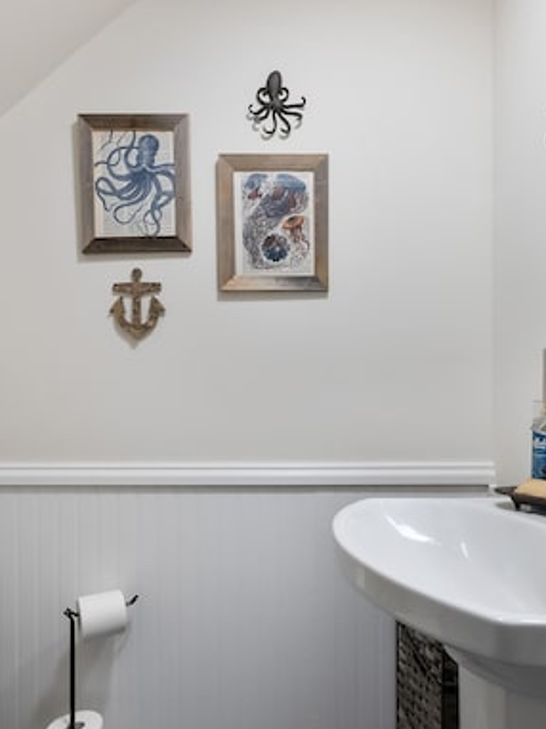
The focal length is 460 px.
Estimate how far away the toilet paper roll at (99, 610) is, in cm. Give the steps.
Opposite edges: (78, 618), (128, 608)
True size ≈ 11.9 cm
Apparent size = √((128 - 78)² + (618 - 608)²) = 51 px
Depth = focal length × true size / apparent size = 460 × 11.9 / 51 = 107.3 cm
